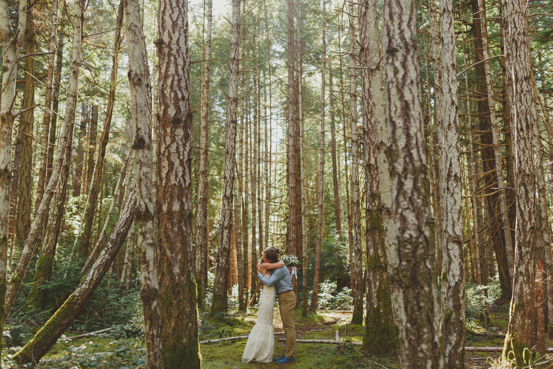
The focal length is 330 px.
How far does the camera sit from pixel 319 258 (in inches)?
407

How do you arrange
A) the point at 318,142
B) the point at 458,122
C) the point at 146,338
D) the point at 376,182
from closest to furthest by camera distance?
1. the point at 146,338
2. the point at 458,122
3. the point at 376,182
4. the point at 318,142

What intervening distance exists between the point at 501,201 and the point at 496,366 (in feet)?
14.1

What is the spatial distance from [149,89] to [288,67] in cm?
673

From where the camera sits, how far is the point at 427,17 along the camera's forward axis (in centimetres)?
1148

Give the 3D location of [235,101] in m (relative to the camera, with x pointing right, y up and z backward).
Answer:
(-1.11, 2.27, -9.11)

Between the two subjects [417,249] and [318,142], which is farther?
[318,142]

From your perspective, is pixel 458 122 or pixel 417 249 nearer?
pixel 417 249

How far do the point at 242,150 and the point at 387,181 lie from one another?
10.9 metres

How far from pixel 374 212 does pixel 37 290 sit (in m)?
6.96

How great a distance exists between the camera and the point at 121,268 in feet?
56.1

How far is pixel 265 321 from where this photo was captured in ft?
17.8

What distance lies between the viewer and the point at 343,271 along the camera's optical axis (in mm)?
16344

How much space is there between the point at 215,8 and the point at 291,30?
273 centimetres

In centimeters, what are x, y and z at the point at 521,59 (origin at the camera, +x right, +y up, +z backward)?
(364, 185, -495)

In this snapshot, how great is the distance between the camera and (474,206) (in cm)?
1129

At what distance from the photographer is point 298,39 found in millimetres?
12375

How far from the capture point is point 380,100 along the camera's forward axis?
4.26 meters

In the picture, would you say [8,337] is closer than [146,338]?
No

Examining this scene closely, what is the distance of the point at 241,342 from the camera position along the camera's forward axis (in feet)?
21.3

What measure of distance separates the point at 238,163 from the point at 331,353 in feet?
37.5

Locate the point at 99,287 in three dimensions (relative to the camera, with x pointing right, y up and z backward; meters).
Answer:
(-4.32, -2.52, -8.15)

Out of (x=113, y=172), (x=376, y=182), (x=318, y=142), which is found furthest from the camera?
(x=318, y=142)
